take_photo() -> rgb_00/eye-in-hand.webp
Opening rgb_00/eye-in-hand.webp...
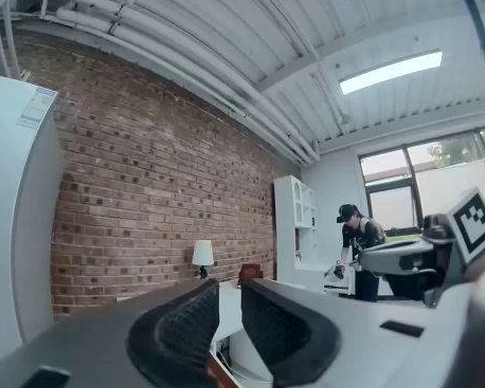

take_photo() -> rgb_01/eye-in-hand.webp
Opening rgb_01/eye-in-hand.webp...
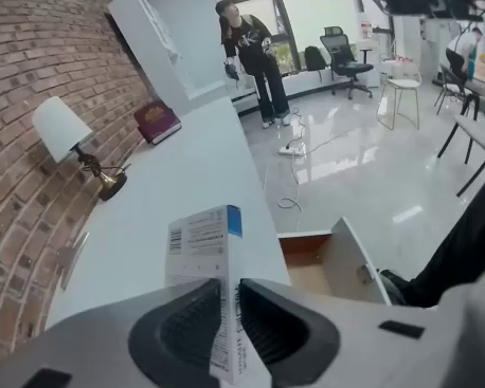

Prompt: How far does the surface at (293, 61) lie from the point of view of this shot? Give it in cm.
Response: 234 centimeters

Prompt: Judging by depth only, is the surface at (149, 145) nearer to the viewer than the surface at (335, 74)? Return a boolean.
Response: true

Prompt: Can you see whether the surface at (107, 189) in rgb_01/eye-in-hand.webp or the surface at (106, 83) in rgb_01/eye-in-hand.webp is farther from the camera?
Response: the surface at (106, 83) in rgb_01/eye-in-hand.webp

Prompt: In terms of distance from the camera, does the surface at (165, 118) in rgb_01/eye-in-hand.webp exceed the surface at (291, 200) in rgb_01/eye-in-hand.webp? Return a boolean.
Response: false

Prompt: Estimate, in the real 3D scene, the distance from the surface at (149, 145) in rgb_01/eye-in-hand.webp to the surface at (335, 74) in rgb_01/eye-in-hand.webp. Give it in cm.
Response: 323 centimeters

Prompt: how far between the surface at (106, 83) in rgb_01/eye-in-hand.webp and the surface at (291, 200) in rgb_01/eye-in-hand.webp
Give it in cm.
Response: 147 centimeters

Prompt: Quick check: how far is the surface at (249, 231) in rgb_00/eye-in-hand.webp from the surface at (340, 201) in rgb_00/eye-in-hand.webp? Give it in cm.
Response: 194 centimeters

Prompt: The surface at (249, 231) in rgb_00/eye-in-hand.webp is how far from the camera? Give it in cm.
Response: 169 centimeters

